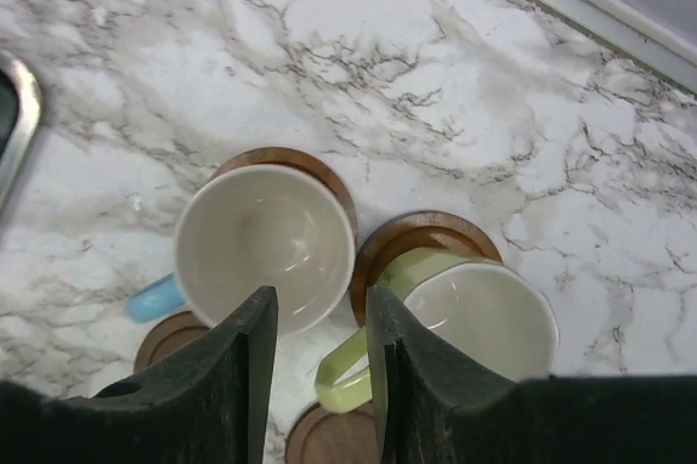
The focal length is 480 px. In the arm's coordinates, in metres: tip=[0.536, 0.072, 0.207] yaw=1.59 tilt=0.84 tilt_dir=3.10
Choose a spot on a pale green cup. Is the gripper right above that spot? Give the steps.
Pale green cup: pixel (471, 300)
Going straight down, the gripper lands at: (312, 253)
Gap right in the image ≈ 0.086 m
Gap up in the image ≈ -0.024 m
Image right, in the arm's axes = (cos(yaw), sin(yaw)) = (cos(1.59), sin(1.59)) = (-0.019, 1.000)
Image up, in the arm's axes = (-sin(yaw), cos(yaw)) = (-1.000, -0.019)
Move = gap right × image right + gap up × image up = 0.086 × (-0.019, 1.000) + (-0.024) × (-1.000, -0.019) = (0.022, 0.086) m
Target = tip + move = (0.536, 0.072) + (0.022, 0.086) = (0.558, 0.158) m
Distance to move = √(0.022² + 0.086²) = 0.089 m
Lined up (within 0.02 m)? 0.089 ≥ 0.02, so no
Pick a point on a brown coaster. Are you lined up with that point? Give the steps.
Brown coaster: pixel (436, 230)
Going straight down, the gripper lands at: (312, 253)
Gap right in the image ≈ 0.085 m
Gap up in the image ≈ 0.012 m
Image right, in the arm's axes = (cos(yaw), sin(yaw)) = (cos(1.59), sin(1.59)) = (-0.019, 1.000)
Image up, in the arm's axes = (-sin(yaw), cos(yaw)) = (-1.000, -0.019)
Move = gap right × image right + gap up × image up = 0.085 × (-0.019, 1.000) + 0.012 × (-1.000, -0.019) = (-0.014, 0.085) m
Target = tip + move = (0.536, 0.072) + (-0.014, 0.085) = (0.522, 0.157) m
Distance to move = √((-0.014)² + 0.085²) = 0.086 m
Lined up (within 0.02 m)? 0.086 ≥ 0.02, so no
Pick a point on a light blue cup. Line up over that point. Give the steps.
Light blue cup: pixel (264, 224)
Going straight down, the gripper lands at: (312, 253)
Gap right in the image ≈ -0.032 m
Gap up in the image ≈ 0.019 m
Image right, in the arm's axes = (cos(yaw), sin(yaw)) = (cos(1.59), sin(1.59)) = (-0.019, 1.000)
Image up, in the arm's axes = (-sin(yaw), cos(yaw)) = (-1.000, -0.019)
Move = gap right × image right + gap up × image up = -0.032 × (-0.019, 1.000) + 0.019 × (-1.000, -0.019) = (-0.018, -0.032) m
Target = tip + move = (0.536, 0.072) + (-0.018, -0.032) = (0.518, 0.040) m
Distance to move = √((-0.018)² + (-0.032)²) = 0.037 m
Lined up before moving (within 0.02 m)? 0.037 ≥ 0.02, so no
